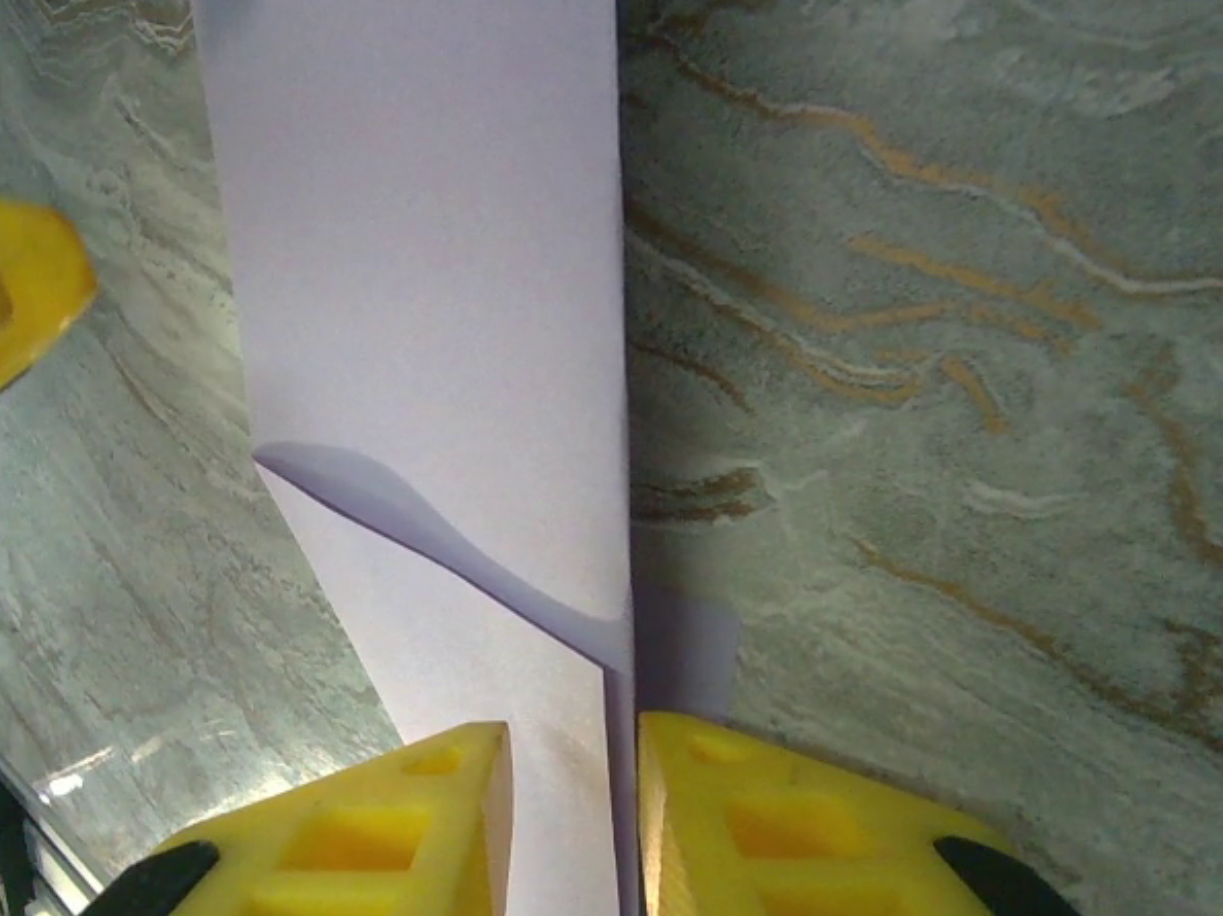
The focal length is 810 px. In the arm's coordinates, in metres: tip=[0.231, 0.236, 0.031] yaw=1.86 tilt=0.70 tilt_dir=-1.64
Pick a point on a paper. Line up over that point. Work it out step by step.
Paper: at (421, 266)
Going straight down, the gripper lands at: (659, 692)
Gap right in the picture ≈ -0.040 m
Gap up in the picture ≈ 0.056 m
Picture right, in the arm's axes = (cos(yaw), sin(yaw)) = (cos(1.86), sin(1.86)) = (-0.285, 0.958)
Picture up, in the arm's axes = (-sin(yaw), cos(yaw)) = (-0.958, -0.285)
Move = gap right * picture right + gap up * picture up = -0.040 * (-0.285, 0.958) + 0.056 * (-0.958, -0.285) = (-0.042, -0.054) m
Goal = tip + move = (0.231, 0.236) + (-0.042, -0.054) = (0.189, 0.182) m
Length of the move = sqrt((-0.042)^2 + (-0.054)^2) = 0.068 m
Lined up to begin with (within 0.02 m)? 0.068 >= 0.02, so no
